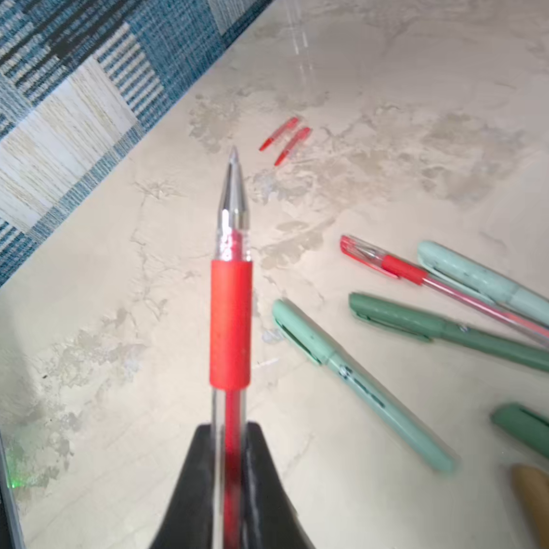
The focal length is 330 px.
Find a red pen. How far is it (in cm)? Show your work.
Location: (304, 132)
Opposite edges: (274, 162), (309, 127)
Size in pixels = sqrt((309 - 274)^2 + (162 - 127)^2) = 49 px
Physical size: about 5.1 cm
Depth = focal length * physical size / size in pixels = 330 * 5.1 / 49 = 34.3 cm
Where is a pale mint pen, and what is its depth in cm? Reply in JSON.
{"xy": [291, 322], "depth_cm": 24.1}
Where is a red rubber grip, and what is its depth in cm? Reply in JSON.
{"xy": [397, 267], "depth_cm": 23.0}
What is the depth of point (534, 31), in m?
0.290
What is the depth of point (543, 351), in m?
0.177
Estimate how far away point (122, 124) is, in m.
0.539
